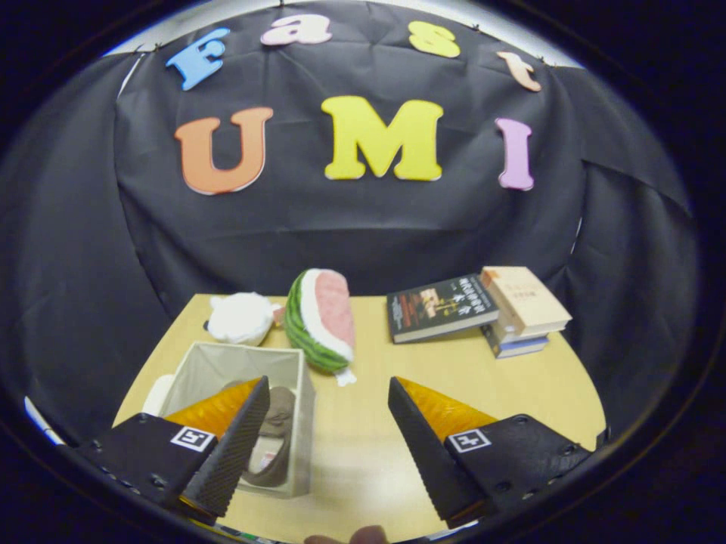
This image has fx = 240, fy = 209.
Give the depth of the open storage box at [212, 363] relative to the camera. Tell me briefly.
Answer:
I'd estimate 0.348 m.
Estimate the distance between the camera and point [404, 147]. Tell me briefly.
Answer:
Looks like 0.625 m.
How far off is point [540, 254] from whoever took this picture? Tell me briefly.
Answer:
I'd say 0.834 m.
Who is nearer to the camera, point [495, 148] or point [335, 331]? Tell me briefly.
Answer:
Looks like point [335, 331].
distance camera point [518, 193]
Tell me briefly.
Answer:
Somewhere near 0.704 m.
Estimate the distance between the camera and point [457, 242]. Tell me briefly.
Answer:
I'd estimate 0.786 m.
